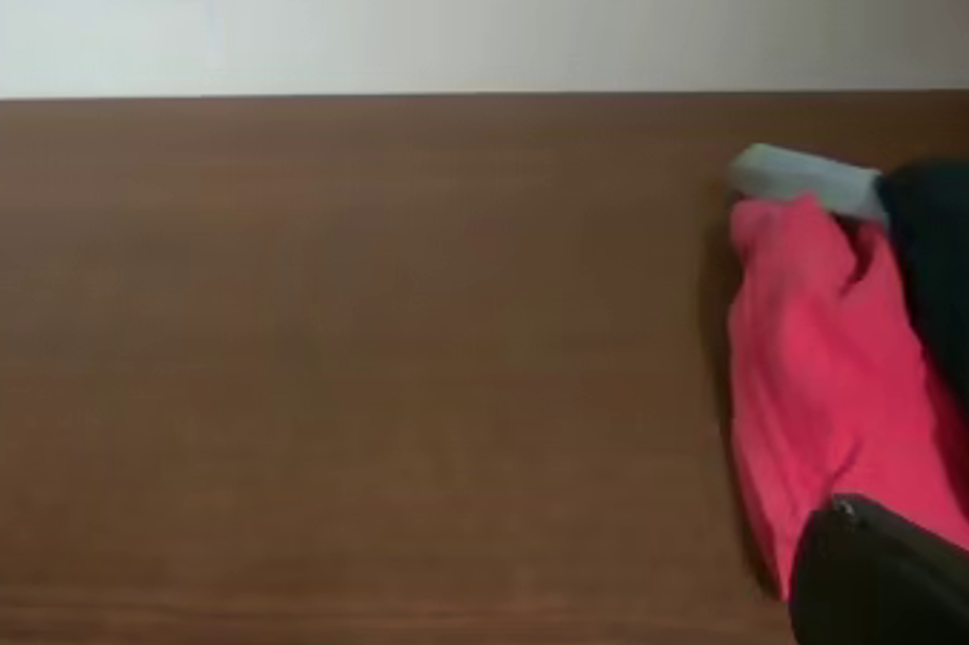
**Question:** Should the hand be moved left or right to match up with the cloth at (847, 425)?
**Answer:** right

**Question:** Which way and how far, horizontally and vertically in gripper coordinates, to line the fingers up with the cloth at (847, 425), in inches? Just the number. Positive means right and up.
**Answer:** [6.4, -5.1]

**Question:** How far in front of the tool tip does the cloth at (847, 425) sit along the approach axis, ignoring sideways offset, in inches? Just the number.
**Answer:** 7.2

